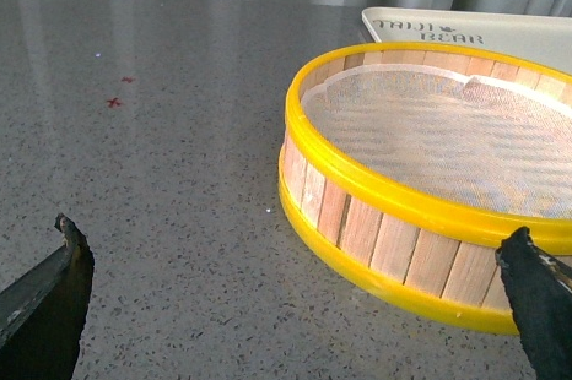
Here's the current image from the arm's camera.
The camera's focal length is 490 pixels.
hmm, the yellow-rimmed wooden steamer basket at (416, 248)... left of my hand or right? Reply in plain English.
My answer: right.
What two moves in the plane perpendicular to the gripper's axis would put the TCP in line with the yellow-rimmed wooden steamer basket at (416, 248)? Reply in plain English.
The gripper should go 6.9 centimetres right and 8.3 centimetres down.
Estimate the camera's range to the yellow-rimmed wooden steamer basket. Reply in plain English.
22.6 centimetres, roughly.
